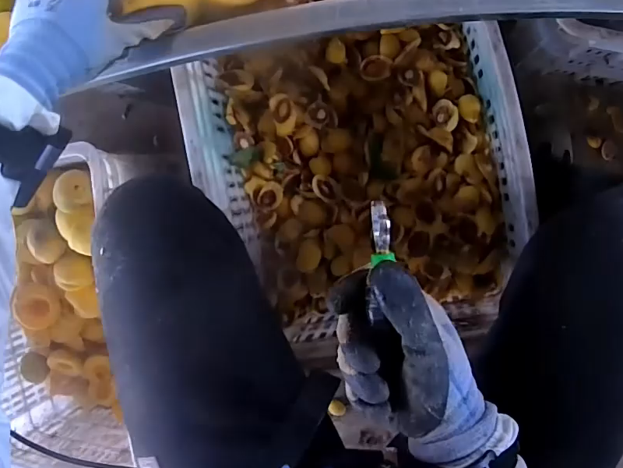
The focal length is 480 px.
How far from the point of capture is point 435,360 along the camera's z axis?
26.6cm

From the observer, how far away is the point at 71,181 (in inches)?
23.55

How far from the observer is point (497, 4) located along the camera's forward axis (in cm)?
26.8

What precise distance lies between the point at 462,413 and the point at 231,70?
1.554 ft

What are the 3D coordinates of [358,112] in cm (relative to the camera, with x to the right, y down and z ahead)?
(6.1, -15.0, 58.5)

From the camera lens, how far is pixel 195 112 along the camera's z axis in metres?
0.506

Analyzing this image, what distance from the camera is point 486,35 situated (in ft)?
1.437

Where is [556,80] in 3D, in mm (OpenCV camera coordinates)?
(393, -234, 653)

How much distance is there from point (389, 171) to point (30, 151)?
410mm

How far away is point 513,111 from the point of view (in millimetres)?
437

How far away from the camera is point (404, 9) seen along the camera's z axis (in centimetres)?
28.2

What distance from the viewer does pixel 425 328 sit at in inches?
10.51

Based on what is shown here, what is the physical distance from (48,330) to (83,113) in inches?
16.28

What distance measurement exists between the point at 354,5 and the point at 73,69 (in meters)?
0.186

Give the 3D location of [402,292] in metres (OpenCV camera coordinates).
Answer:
(0.053, 0.033, 0.271)

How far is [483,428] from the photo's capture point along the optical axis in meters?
0.269
